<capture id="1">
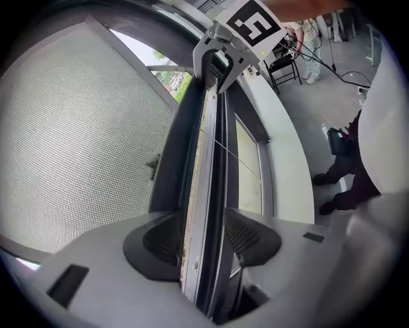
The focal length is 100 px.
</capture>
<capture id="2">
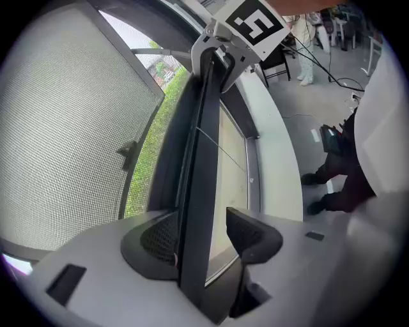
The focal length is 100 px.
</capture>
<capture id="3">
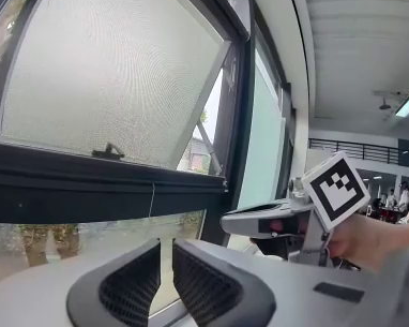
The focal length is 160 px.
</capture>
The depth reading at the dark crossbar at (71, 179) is twenty-one centimetres.
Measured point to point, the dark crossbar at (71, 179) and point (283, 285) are thirty centimetres apart.
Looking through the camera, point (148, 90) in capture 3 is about fifty-nine centimetres away.
